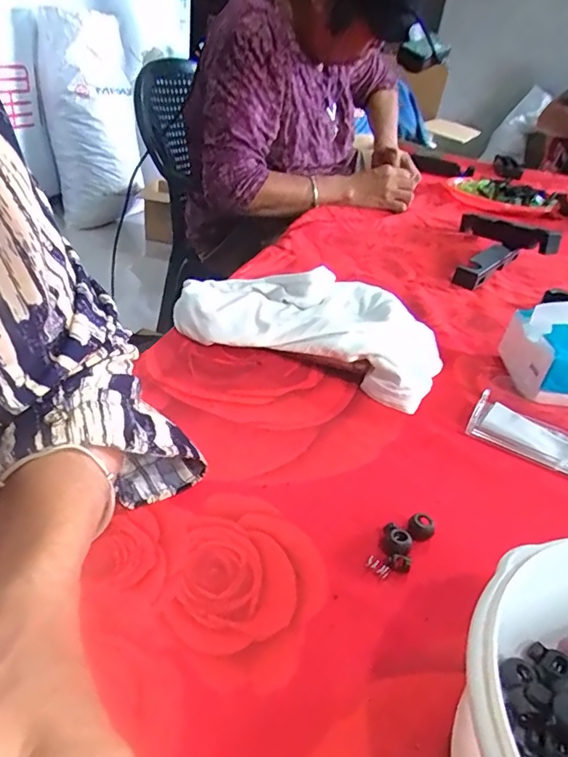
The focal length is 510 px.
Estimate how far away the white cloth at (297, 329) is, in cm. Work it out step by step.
Edge pixels: (185, 283), (441, 370)
Actual span ≈ 24.5 cm
Span in the image = √((441 − 185)² + (370 − 283)²) = 270 px
Distance = focal length × actual span / span in the image = 510 × 24.5 / 270 = 46.3 cm
